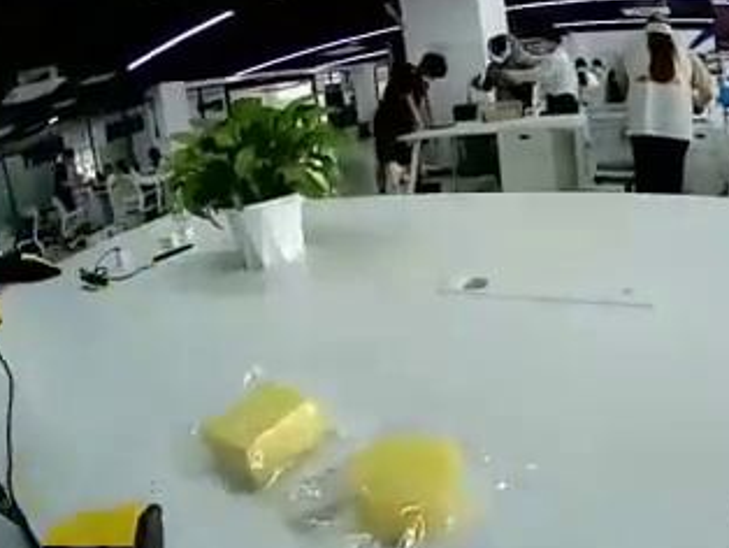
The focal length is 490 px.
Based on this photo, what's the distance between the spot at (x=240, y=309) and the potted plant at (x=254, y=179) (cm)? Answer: 25 centimetres.
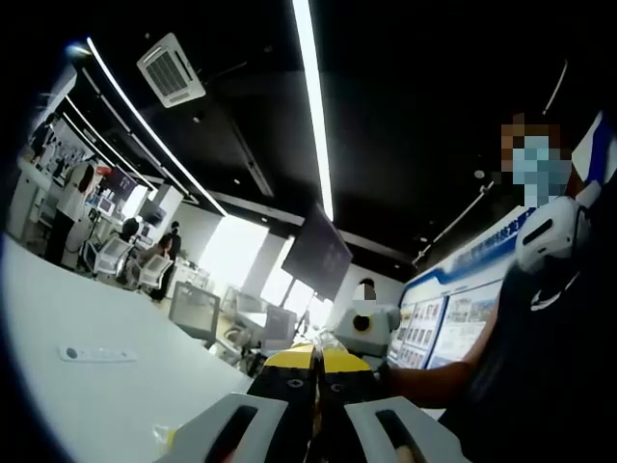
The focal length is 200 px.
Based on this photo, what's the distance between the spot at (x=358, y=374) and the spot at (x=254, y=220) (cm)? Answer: 551 centimetres.
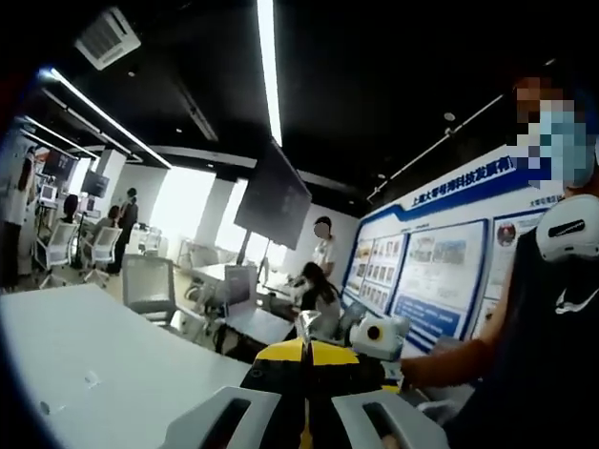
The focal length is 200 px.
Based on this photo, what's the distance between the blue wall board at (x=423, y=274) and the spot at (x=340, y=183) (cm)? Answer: 235 centimetres.
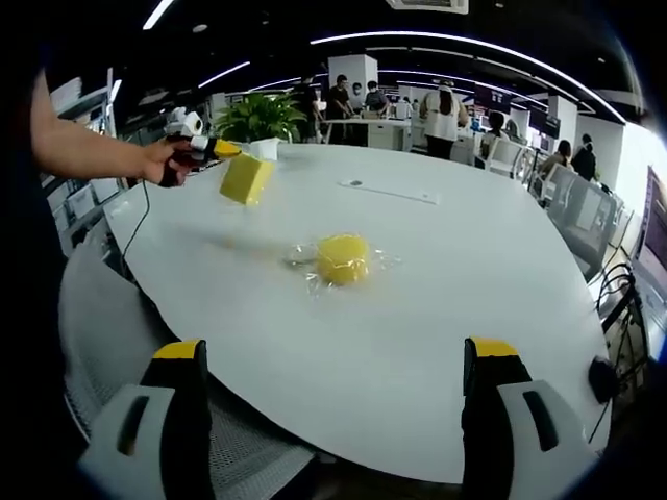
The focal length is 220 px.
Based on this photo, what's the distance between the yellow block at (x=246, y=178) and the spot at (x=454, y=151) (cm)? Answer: 297 centimetres.
